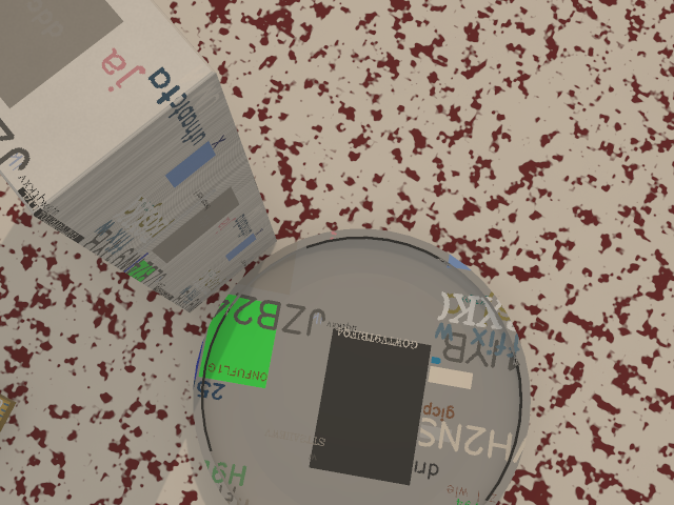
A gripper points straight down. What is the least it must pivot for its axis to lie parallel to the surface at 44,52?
90 deg
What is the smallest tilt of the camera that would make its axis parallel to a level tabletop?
80 deg
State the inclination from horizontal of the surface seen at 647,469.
0 deg
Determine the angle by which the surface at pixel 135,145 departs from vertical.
0 deg
